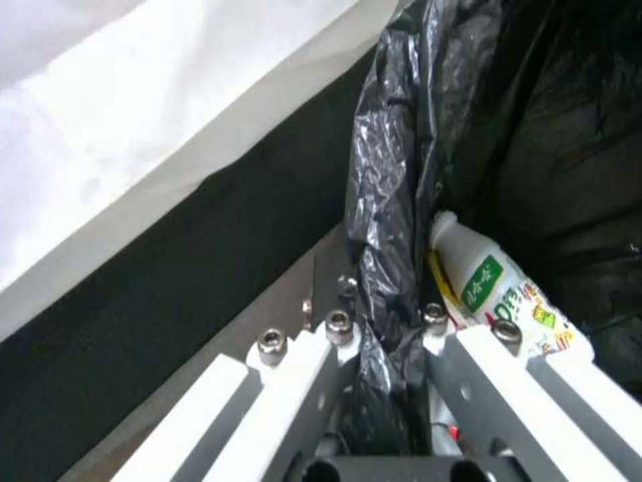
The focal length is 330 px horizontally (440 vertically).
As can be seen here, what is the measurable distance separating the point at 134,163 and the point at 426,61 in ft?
0.349

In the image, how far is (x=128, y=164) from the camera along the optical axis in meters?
0.117

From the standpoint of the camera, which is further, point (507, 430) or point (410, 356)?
point (410, 356)

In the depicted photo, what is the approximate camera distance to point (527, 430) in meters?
0.061

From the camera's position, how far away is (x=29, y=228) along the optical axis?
10.4 centimetres

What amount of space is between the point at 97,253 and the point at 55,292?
2.1 cm

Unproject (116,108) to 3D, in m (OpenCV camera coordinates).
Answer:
(-0.066, -0.033, 0.106)

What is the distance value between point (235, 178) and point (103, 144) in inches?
3.76

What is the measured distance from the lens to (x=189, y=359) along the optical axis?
9.92 inches

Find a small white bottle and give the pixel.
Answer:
[498, 284]

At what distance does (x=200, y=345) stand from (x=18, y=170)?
175 millimetres

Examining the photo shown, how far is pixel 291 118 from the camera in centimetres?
20.6

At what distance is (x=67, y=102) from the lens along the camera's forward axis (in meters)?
0.096

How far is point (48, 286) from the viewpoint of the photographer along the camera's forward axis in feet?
0.426

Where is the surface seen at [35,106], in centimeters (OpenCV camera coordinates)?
(-8.0, -2.9, 9.1)

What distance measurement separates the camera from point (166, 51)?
4.26 inches

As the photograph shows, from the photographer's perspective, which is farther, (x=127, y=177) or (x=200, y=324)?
(x=200, y=324)

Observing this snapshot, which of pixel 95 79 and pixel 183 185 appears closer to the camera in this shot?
pixel 95 79
